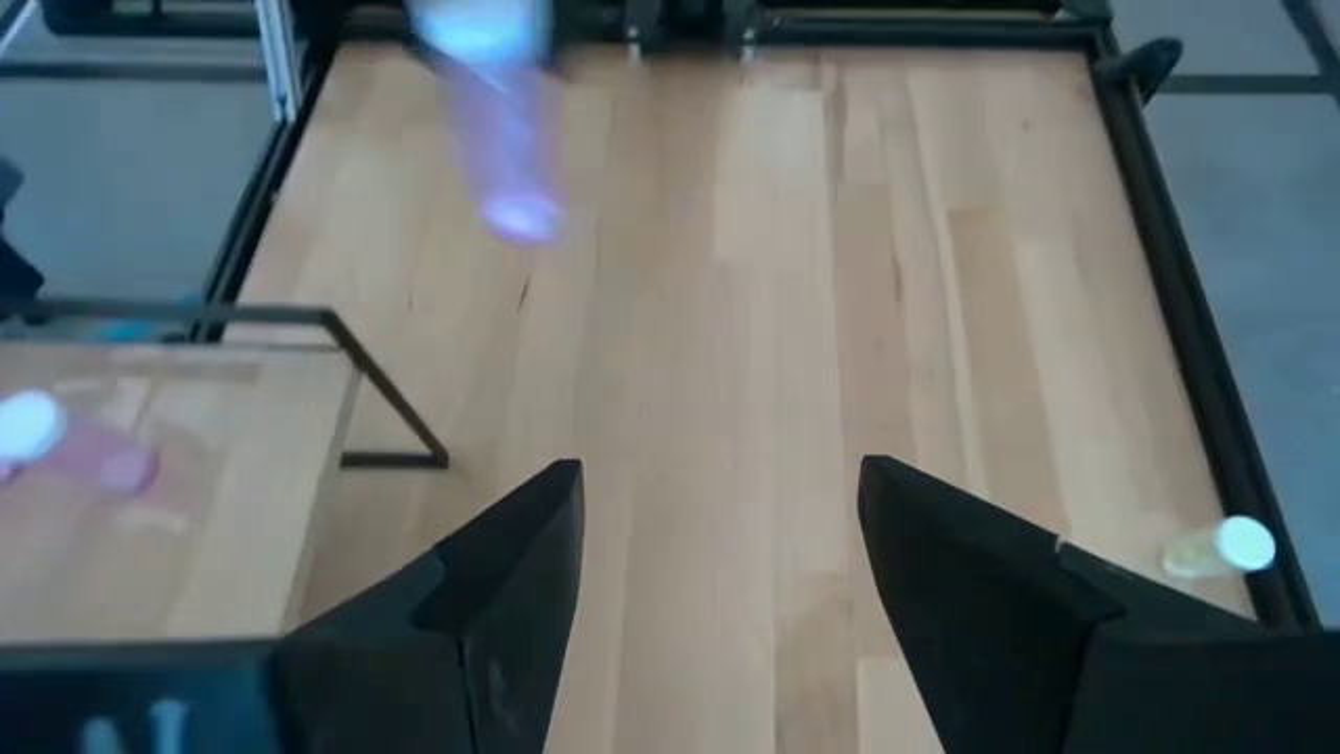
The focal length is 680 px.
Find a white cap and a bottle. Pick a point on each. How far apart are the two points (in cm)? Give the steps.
White cap: at (30, 409), depth ≈ 26.8 cm
Bottle: at (57, 440), depth ≈ 26.7 cm
Offset in the image plane ≈ 1.7 cm
Depth offset = 26.8 − 26.7 = 0.1 cm
Straight-line distance = √(offset in the image plane² + depth offset²) = √(1.7² + 0.1²) = 1.7 cm
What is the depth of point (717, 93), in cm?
62.0
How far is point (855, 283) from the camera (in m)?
0.522
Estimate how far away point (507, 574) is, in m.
0.068
